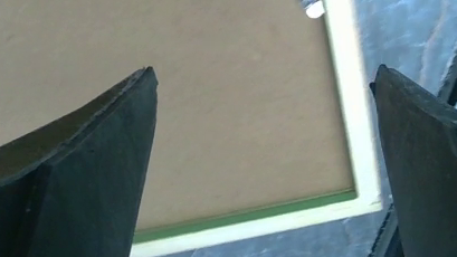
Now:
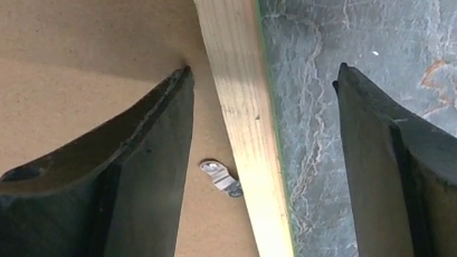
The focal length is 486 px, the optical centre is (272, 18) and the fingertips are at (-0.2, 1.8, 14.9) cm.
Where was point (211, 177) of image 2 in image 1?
out of view
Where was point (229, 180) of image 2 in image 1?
[312, 3]
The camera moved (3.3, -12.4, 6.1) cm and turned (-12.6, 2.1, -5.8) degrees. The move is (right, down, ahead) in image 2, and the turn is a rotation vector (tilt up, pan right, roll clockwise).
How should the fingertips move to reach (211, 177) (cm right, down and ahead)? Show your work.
Same point in image 1: out of view, so can't triangulate
Depth by eye ~ 18.7 cm
Right of the camera = (x - centre x) * depth / focal length = (211 - 272) * 18.7 / 486 = -2.3 cm
Down from the camera = (y - centre y) * depth / focal length = (177 - 18) * 18.7 / 486 = 6.1 cm
From the fingertips = (right, down, depth) - fingertips = (-2.3, 6.1, 18.7) - (-0.2, 1.8, 14.9) = (-2.1, 4.3, 3.8) cm
If I closed now, would that point be between the fingertips? no
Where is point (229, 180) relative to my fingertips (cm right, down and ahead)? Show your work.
Same point in image 1: (312, 3)
Lens distortion: small
With the camera's turn undone = (312, 3) rotated by (12.6, -2.1, 5.8) degrees = (302, -103)
Disparity in y = -103 - 180 = -283 px
Pixels from centre = -103 - 18 = -121 px
Depth = (focal length * move down - pixels from centre * move ahead) / disparity = (486 * (-12.4) - (-121) * 6.1) / (-283) = (-6026.4 - (-738.1)) / (-283) = -5288.3 / (-283) = 18.7 cm
Right of the camera = (x - centre x) * depth / focal length = (229 - 272) * 18.7 / 486 = -1.7 cm
Down from the camera = (y - centre y) * depth / focal length = (180 - 18) * 18.7 / 486 = 6.2 cm
From the fingertips = (right, down, depth) - fingertips = (-1.7, 6.2, 18.7) - (-0.2, 1.8, 14.9) = (-1.5, 4.4, 3.8) cm
If I closed now, would that point be between the fingertips? no
